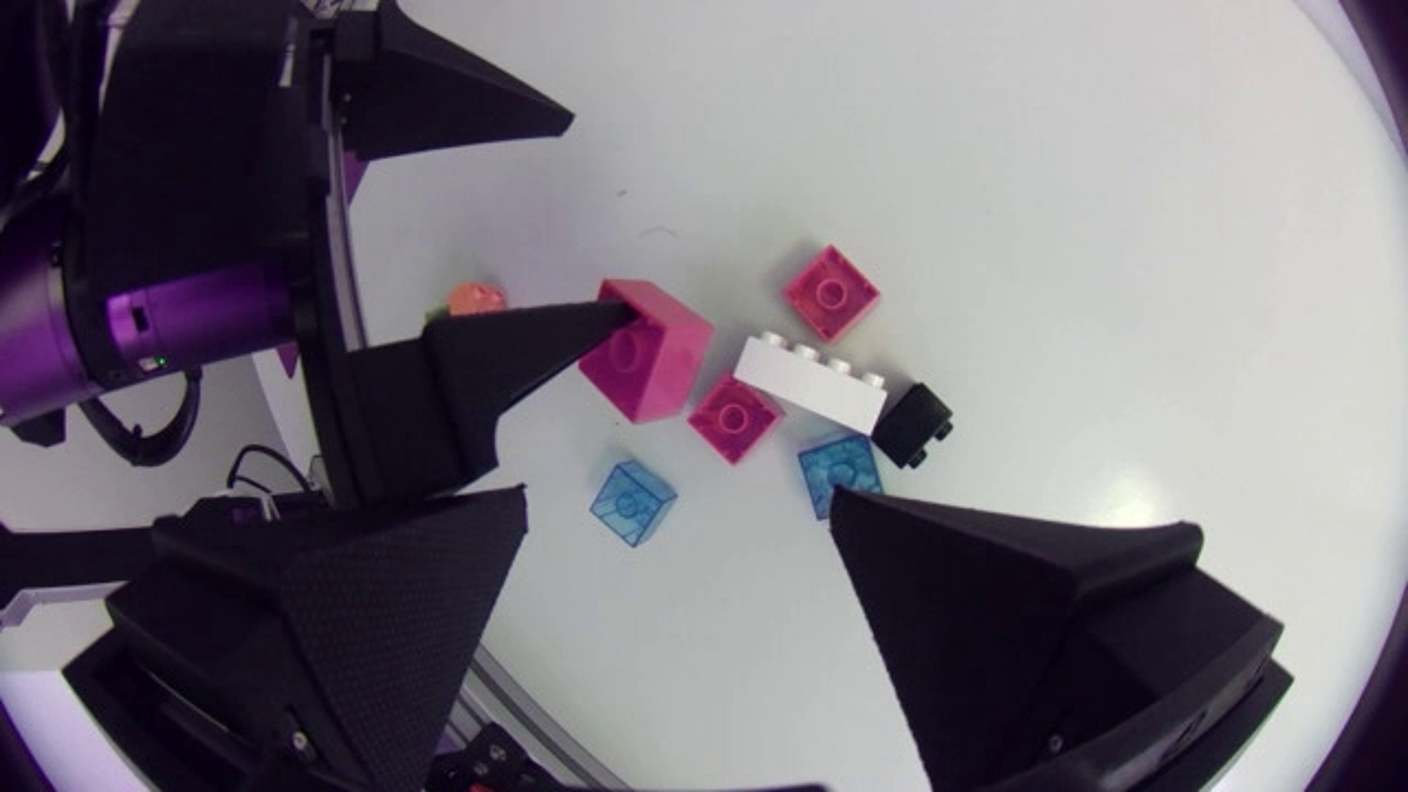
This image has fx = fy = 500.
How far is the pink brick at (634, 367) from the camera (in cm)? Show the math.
True size: about 3.6 cm
Opposite edges: (618, 408), (664, 294)
Size in pixels = sqrt((664 - 618)^2 + (408 - 294)^2) = 123 px
Depth = focal length * true size / size in pixels = 500 * 3.6 / 123 = 14.6 cm
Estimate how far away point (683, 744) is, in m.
0.247
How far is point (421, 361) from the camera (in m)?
0.087
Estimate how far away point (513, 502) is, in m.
0.105
